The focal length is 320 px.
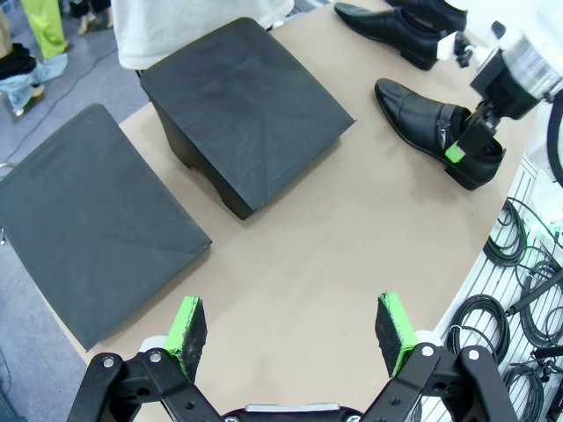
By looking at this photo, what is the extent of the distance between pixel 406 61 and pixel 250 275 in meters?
0.568

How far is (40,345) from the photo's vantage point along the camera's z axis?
3.446 ft

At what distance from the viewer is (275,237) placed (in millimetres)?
447

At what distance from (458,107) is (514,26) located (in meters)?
0.192

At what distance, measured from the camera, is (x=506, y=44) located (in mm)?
280

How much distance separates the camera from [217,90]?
412 millimetres

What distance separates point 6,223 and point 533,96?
68.2 cm

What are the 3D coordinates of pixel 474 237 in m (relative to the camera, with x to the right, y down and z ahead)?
(0.334, 0.043, 0.477)

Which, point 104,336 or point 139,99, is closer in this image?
point 104,336

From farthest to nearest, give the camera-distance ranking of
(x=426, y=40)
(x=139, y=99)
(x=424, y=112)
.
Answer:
1. (x=139, y=99)
2. (x=426, y=40)
3. (x=424, y=112)

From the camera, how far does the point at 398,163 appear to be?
1.685 feet

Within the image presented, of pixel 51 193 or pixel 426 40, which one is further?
pixel 426 40

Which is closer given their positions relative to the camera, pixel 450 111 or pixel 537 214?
pixel 450 111

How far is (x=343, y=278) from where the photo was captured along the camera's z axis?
0.435m

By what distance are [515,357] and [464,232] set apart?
1.270 feet

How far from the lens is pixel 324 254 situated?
0.445 meters

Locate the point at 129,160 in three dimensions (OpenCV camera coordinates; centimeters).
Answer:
(-18.6, -6.5, 36.2)

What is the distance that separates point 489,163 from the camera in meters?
0.437

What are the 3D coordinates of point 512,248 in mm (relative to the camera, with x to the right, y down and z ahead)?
(573, 88, 637)

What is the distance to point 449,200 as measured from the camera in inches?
19.60

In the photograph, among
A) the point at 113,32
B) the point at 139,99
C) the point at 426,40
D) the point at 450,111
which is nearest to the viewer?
the point at 450,111

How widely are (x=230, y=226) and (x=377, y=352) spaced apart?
273 mm

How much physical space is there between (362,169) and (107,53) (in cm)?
206.8
